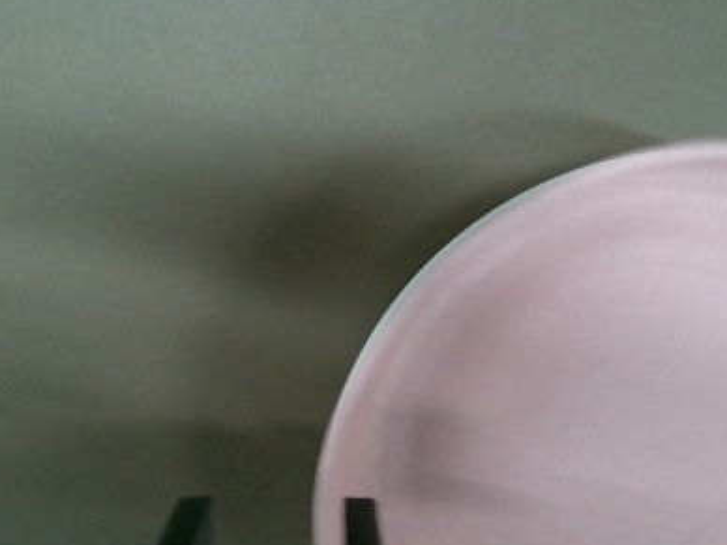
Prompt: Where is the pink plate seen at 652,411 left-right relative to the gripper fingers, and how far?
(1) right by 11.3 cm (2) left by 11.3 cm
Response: 1

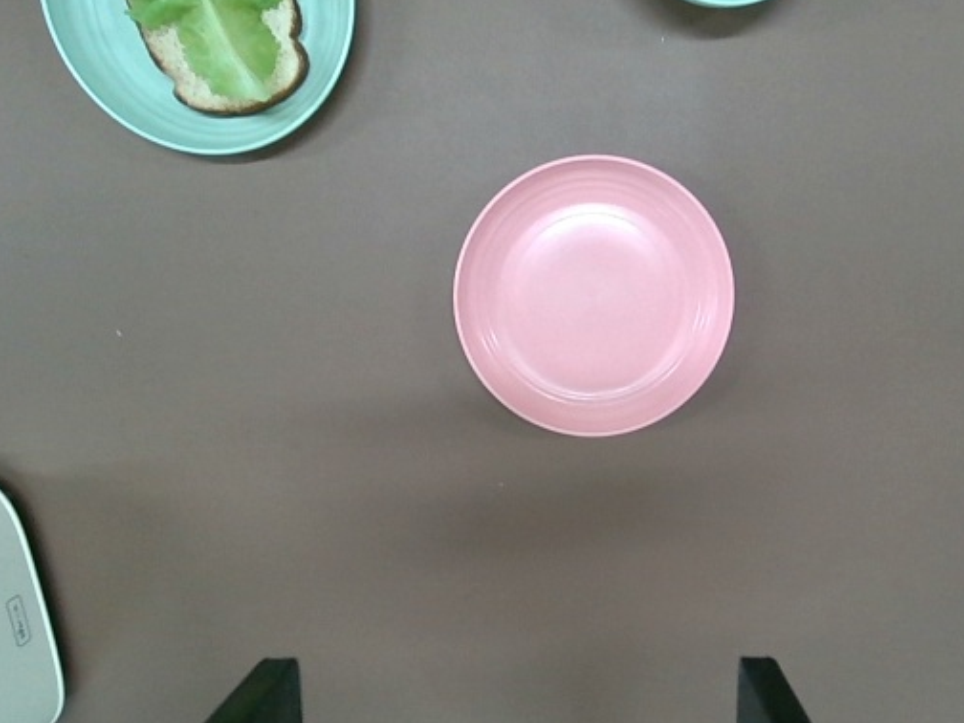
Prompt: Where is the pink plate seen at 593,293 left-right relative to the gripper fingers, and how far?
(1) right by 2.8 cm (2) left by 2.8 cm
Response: 1

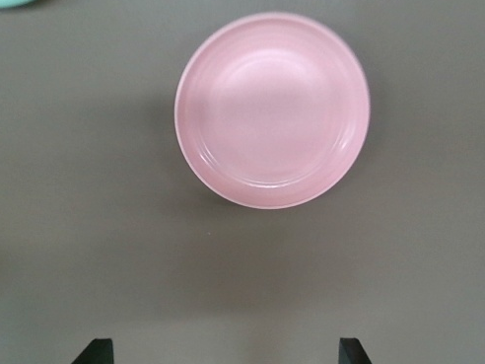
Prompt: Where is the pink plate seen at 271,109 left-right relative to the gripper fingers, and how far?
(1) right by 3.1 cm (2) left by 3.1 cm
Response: 1

